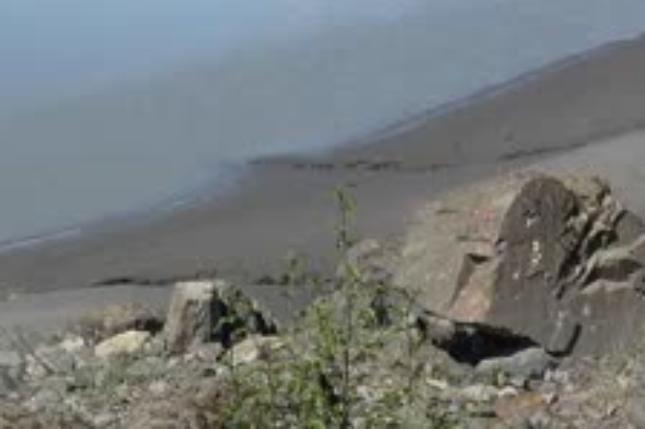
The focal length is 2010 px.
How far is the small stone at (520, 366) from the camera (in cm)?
955.5
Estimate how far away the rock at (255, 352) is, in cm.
919.1
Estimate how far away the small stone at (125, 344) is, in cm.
1075.8
